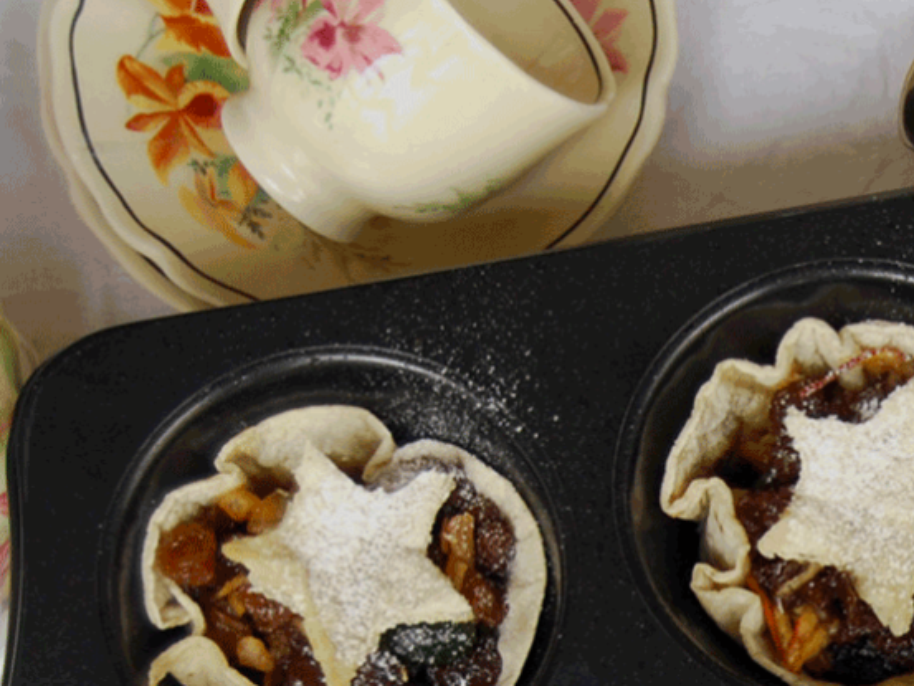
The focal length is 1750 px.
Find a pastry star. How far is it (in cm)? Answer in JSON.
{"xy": [876, 501], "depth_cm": 30.7}
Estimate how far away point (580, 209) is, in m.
0.337
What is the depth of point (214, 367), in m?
0.306
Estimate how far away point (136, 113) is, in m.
0.328
